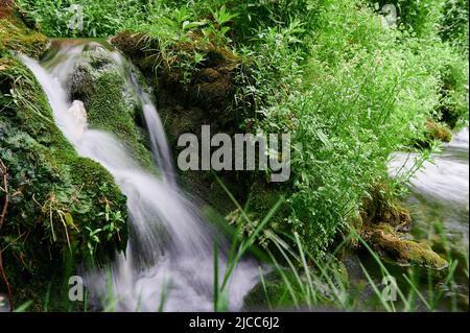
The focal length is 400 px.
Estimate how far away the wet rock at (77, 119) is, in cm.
313.7
